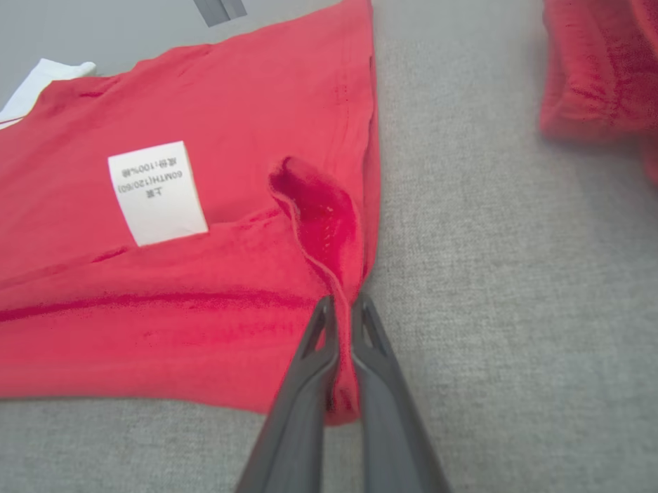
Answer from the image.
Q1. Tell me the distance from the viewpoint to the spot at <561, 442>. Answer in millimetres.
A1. Approx. 80 mm

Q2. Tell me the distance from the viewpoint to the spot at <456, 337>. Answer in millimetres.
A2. Approx. 102 mm

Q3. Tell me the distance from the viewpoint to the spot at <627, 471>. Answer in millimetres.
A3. Approx. 73 mm

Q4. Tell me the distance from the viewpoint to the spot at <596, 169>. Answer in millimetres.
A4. Approx. 118 mm

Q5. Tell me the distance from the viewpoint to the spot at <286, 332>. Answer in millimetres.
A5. Approx. 117 mm

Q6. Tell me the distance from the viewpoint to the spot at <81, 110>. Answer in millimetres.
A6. Approx. 258 mm

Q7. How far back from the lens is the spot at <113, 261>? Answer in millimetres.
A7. Approx. 152 mm

